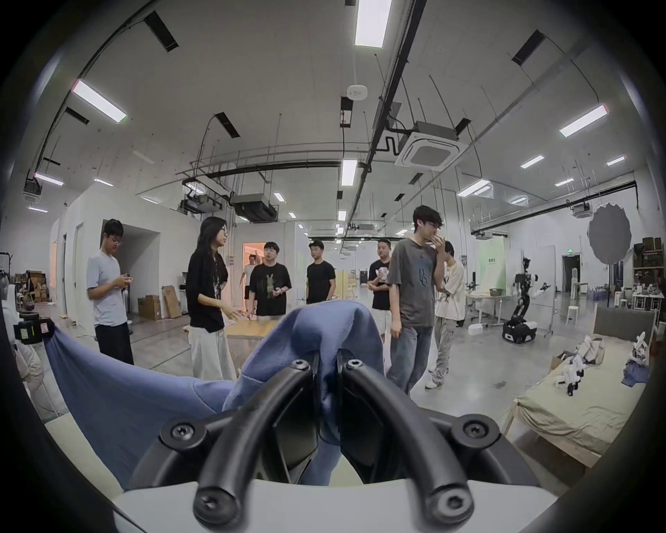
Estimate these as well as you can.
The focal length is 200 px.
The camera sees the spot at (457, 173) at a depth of 6142 mm.
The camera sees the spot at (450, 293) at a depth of 2003 mm.
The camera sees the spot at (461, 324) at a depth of 3911 mm.
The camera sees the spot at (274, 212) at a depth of 6676 mm.
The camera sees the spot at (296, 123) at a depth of 4431 mm.
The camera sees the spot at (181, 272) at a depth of 4889 mm.
